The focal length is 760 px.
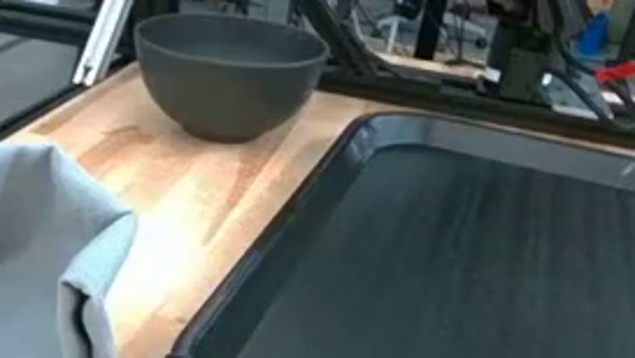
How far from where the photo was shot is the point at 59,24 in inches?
31.55

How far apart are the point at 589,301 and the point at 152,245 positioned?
249mm

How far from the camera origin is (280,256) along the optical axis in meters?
0.418

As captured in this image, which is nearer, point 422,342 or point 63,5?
point 422,342

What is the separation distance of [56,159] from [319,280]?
0.182m

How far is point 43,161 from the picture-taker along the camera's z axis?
0.283 metres

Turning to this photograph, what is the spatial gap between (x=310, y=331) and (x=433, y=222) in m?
0.165

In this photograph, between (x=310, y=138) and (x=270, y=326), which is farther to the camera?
(x=310, y=138)

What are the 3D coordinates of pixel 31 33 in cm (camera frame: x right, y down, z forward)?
(-31.5, -16.1, 81.7)

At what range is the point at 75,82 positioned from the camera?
2.241ft

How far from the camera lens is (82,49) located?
77.0 cm

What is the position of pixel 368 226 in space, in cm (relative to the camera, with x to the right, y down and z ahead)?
(3.0, 3.1, 49.0)

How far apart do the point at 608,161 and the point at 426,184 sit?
0.505ft

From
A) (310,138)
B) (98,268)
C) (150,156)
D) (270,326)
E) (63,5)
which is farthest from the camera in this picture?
(63,5)

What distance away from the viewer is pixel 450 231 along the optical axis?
19.74 inches

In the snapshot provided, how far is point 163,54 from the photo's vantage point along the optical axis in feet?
1.772

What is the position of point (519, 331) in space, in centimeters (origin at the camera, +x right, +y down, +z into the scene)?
(10.3, 8.0, 40.8)

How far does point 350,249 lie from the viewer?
18.10 inches

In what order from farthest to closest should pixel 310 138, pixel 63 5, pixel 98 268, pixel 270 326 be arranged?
1. pixel 63 5
2. pixel 310 138
3. pixel 270 326
4. pixel 98 268

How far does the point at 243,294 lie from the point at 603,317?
0.202 m

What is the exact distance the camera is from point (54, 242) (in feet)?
0.965

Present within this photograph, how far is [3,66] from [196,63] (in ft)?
10.418
